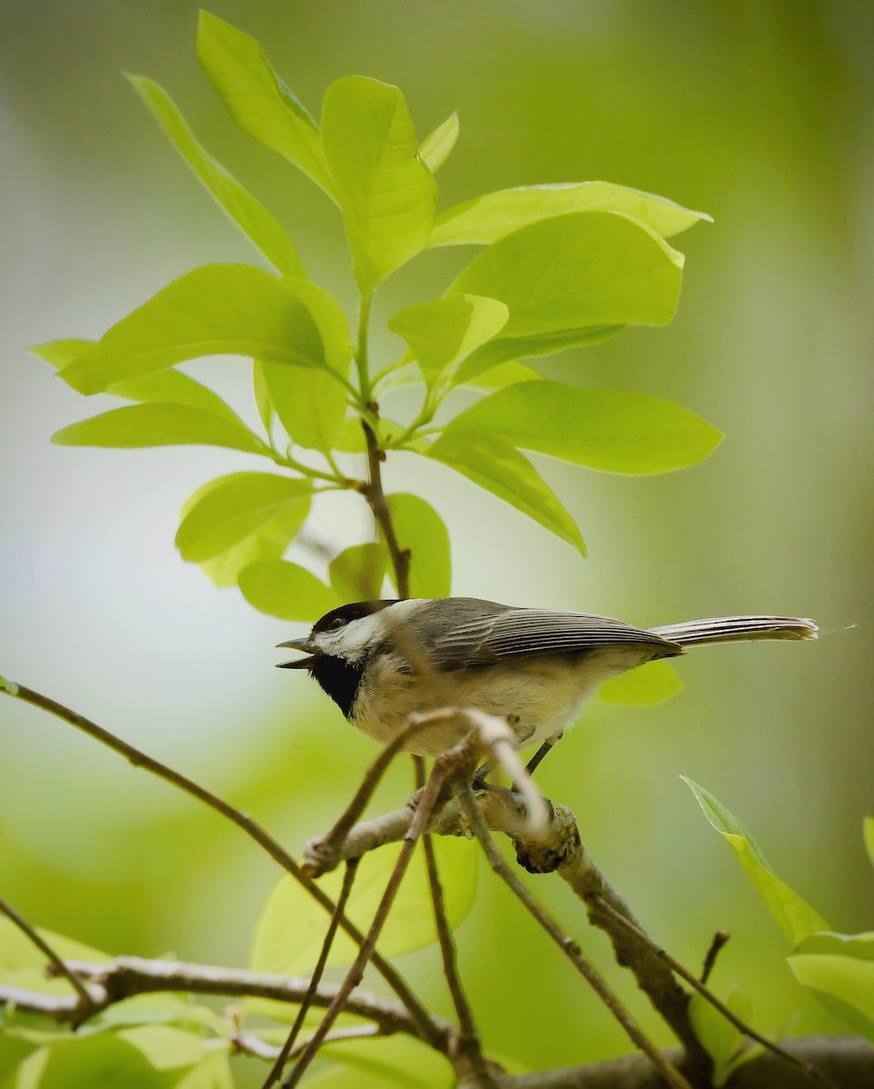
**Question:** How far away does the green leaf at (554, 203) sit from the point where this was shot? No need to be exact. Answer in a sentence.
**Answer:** The camera is 281 millimetres from the green leaf at (554, 203).

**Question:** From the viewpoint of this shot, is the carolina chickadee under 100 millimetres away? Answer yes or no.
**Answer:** No

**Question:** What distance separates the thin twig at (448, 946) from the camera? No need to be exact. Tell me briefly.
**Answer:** About 274 millimetres from the camera.

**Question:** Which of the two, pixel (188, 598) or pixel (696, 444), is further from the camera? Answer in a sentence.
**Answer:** It would be pixel (188, 598).

